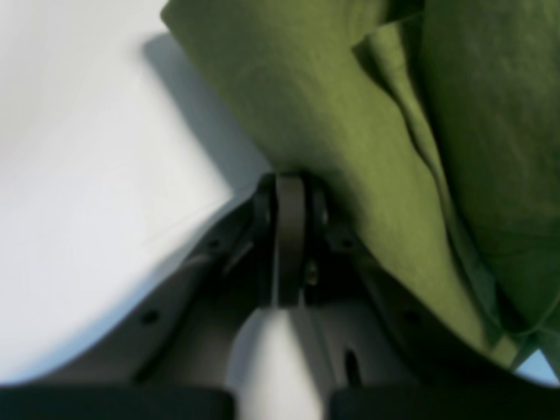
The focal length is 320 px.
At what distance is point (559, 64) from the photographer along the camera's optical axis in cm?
10.5

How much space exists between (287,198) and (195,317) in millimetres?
44

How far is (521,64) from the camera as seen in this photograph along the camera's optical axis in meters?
0.11

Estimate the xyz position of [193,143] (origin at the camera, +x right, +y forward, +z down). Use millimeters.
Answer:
(-30, 109, -23)

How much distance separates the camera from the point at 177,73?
0.11 m

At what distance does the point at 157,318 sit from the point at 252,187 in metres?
0.06

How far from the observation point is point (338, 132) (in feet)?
0.32

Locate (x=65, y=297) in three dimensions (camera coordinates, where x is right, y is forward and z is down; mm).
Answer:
(-64, 95, 26)

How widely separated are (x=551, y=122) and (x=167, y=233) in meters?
0.14

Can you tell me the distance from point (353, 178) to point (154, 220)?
0.215ft

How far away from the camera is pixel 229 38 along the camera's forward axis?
9.7 centimetres

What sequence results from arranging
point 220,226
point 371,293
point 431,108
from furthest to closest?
point 431,108 > point 220,226 > point 371,293

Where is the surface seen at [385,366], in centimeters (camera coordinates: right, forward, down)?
(2.0, 6.0, 3.0)

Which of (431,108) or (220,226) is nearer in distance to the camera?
(220,226)

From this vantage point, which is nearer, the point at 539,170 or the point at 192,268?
the point at 192,268

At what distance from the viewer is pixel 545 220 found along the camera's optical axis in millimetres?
116

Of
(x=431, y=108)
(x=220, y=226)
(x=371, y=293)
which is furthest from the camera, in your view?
(x=431, y=108)

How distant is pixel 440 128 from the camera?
0.13m

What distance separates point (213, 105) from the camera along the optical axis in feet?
0.37

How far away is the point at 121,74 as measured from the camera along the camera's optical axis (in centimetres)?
10.2

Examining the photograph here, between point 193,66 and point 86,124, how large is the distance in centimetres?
3.9

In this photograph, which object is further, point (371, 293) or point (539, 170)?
point (539, 170)

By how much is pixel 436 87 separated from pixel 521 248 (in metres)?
0.07
